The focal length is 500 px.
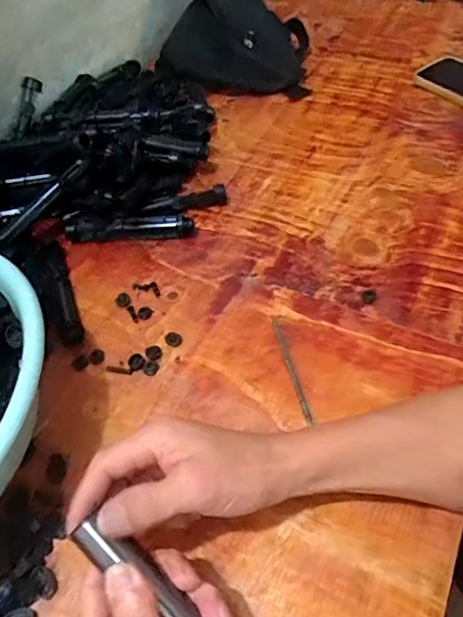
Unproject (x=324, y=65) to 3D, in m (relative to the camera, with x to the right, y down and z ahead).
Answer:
(0.146, -0.381, 0.770)

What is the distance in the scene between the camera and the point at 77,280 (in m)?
0.536

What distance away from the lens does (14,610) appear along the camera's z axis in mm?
348

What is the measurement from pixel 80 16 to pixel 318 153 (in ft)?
1.329

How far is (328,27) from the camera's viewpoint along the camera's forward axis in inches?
32.72

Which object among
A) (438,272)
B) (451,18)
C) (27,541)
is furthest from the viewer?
(451,18)

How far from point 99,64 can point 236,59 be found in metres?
0.207

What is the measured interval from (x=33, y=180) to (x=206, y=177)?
0.210m

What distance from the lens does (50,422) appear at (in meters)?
0.438

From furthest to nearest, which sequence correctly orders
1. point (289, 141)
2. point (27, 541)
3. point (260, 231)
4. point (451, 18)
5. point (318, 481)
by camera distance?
1. point (451, 18)
2. point (289, 141)
3. point (260, 231)
4. point (27, 541)
5. point (318, 481)

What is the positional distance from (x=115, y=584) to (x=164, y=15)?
842 mm

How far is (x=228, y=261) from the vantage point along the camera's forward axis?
1.759 feet

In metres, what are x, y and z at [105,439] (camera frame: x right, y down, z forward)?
(-0.106, 0.111, 0.425)

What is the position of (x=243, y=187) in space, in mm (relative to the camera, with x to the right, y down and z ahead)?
(15, -150, 609)

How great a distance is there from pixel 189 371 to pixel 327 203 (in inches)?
10.23

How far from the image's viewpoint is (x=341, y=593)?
13.50 inches

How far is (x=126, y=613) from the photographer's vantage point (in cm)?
27.1

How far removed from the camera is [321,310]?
19.13 inches

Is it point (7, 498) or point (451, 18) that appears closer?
point (7, 498)

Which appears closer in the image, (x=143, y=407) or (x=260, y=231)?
(x=143, y=407)

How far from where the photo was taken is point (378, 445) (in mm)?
336

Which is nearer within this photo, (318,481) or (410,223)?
(318,481)

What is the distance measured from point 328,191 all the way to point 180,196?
0.579 feet
